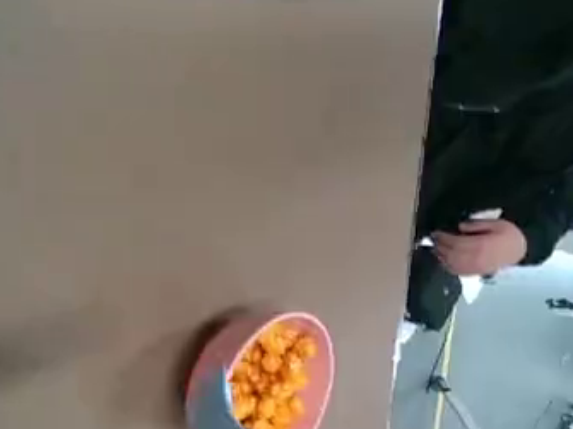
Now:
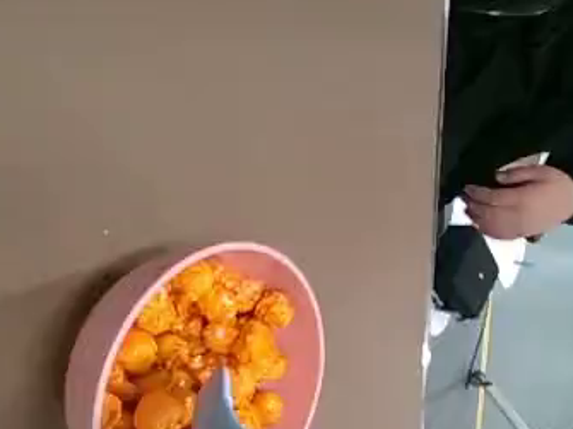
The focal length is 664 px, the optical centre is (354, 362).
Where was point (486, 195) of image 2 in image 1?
[449, 240]
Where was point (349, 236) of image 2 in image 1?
[348, 292]
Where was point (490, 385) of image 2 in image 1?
[448, 391]
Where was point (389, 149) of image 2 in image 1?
[378, 231]
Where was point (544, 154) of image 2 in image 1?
[499, 210]
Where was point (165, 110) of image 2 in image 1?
[249, 226]
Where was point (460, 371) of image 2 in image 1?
[423, 376]
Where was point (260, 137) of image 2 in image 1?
[299, 235]
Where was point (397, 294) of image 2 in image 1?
[377, 330]
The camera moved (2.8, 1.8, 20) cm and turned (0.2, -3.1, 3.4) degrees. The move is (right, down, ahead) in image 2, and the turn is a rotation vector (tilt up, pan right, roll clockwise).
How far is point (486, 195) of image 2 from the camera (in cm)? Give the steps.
Same point in image 1: (449, 240)
Lens distortion: small
Without the rotation = (449, 240) rotated by (-0.2, 3.1, -3.4) degrees = (478, 235)
Shift in y = 235 - 195 = 40 px
Pixels from centre = 235 - 362 = -127 px
Depth = (focal length * move down - pixels from centre * move ahead) / shift = (664 * 1.8 - (-127) * 20) / 40 = (1195.2 - (-2540)) / 40 = 3735.2 / 40 = 93.4 cm
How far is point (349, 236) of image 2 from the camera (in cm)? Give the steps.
Same point in image 1: (348, 292)
Lens distortion: small
Without the rotation = (348, 292) rotated by (-0.2, 3.1, -3.4) degrees = (380, 294)
Shift in y = 294 - 236 = 58 px
Pixels from centre = 294 - 362 = -68 px
Depth = (focal length * move down - pixels from centre * move ahead) / shift = (664 * 1.8 - (-68) * 20) / 58 = (1195.2 - (-1360)) / 58 = 2555.2 / 58 = 44.1 cm
